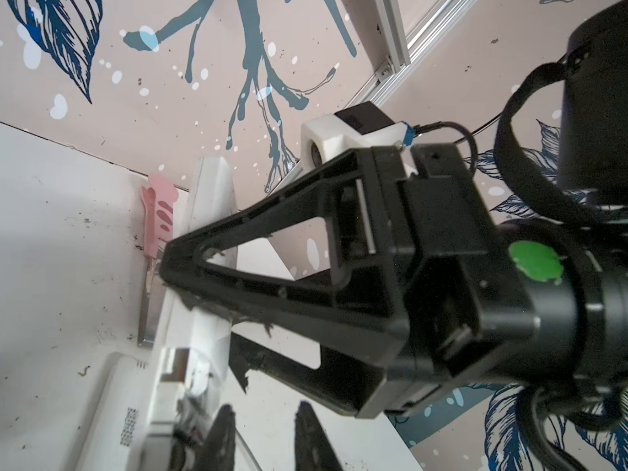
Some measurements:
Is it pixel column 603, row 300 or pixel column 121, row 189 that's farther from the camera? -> Pixel column 121, row 189
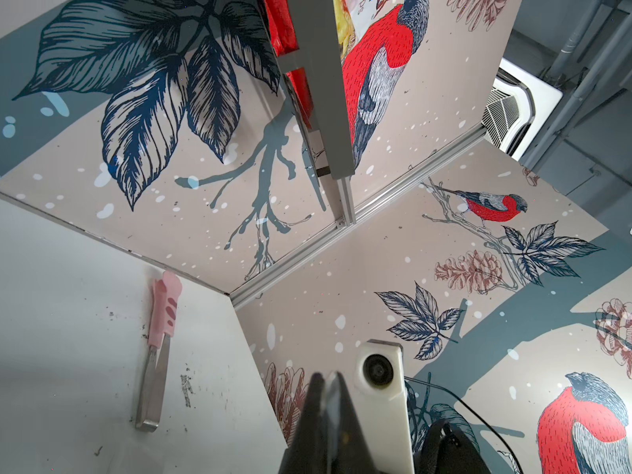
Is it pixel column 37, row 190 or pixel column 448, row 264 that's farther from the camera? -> Pixel column 448, row 264
